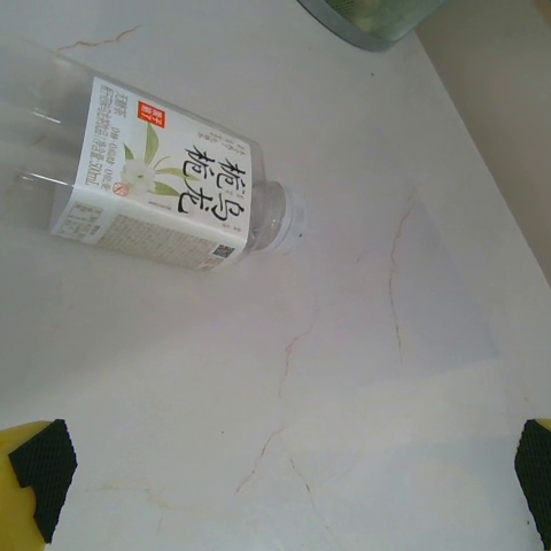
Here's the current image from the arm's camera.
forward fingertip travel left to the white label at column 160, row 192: 12.0 cm.
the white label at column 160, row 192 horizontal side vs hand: Left.
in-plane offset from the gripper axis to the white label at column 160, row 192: Left by 5.6 cm; up by 2.0 cm.
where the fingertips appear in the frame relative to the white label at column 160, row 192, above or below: Below.
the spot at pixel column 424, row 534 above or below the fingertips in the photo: Below.
